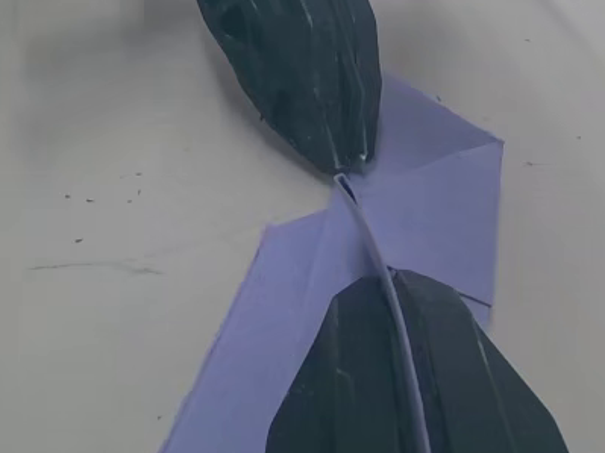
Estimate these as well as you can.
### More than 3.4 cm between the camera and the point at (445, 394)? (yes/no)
yes

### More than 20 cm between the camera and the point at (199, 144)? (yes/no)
no

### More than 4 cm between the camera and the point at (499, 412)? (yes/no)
yes

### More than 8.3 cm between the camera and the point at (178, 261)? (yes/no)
yes

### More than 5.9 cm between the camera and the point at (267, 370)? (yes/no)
yes

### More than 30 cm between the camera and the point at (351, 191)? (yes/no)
no

